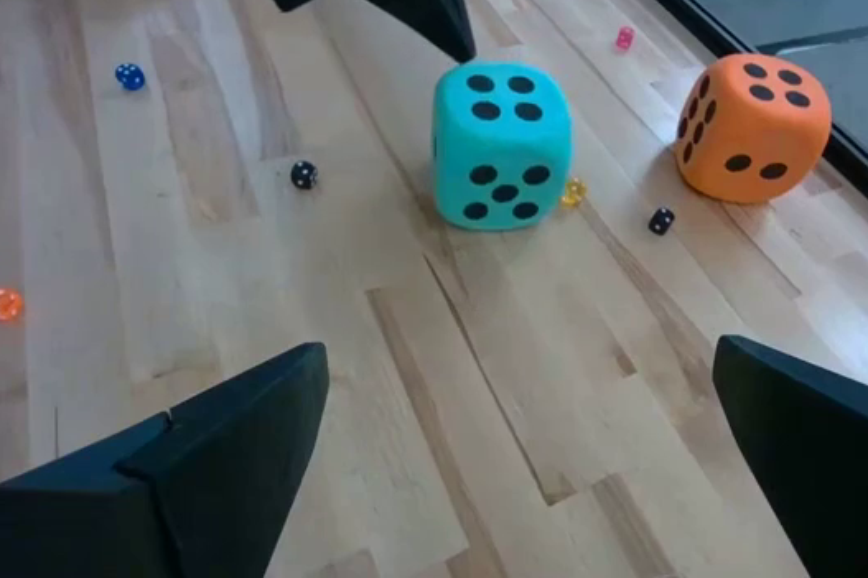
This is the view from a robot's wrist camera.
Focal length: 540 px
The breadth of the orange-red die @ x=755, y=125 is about 4.0 in.
